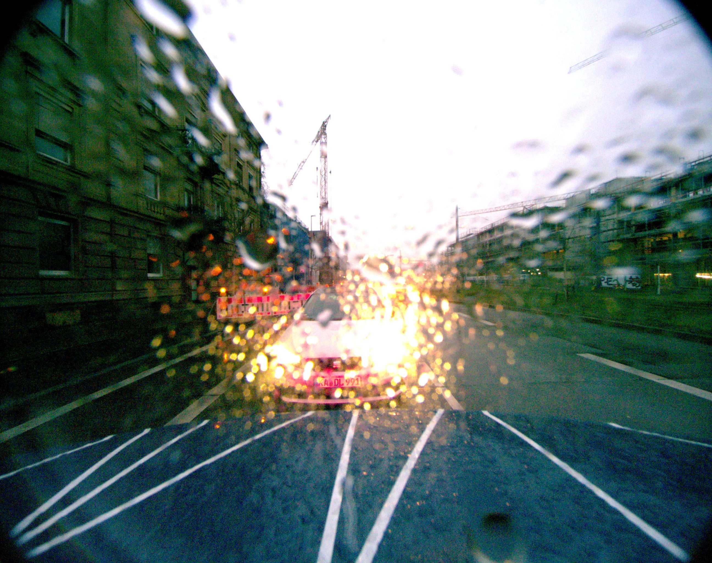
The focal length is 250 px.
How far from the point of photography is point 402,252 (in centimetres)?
6755

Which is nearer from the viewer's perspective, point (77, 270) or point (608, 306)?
point (77, 270)

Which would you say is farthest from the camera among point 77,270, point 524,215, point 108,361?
point 524,215

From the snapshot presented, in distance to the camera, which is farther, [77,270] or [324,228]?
[324,228]

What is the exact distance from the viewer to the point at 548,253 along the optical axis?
6385 cm

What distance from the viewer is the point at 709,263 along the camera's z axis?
39114 mm

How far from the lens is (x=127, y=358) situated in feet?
19.2

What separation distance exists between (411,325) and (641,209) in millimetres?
56686

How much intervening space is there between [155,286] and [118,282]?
5.83 feet

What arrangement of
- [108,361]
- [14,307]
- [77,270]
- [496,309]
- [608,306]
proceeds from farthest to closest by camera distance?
[608,306] > [496,309] > [77,270] > [14,307] > [108,361]

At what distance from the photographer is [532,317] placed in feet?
32.3

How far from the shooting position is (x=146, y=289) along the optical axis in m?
11.0

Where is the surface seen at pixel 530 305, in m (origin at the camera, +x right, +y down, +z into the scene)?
(9.50, 1.17, 13.72)

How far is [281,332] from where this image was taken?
11174 mm

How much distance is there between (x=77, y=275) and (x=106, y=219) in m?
2.31

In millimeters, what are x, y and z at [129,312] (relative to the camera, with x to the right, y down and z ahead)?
(-9264, 1159, 10166)

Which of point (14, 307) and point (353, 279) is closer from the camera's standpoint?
point (14, 307)

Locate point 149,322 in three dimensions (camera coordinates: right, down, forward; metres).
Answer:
(-8.06, 1.49, 9.70)

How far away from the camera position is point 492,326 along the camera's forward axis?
8.16m

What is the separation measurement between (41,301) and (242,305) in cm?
553

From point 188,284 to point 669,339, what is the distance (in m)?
19.4

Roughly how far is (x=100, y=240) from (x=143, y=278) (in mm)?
2146

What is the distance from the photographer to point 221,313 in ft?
35.6
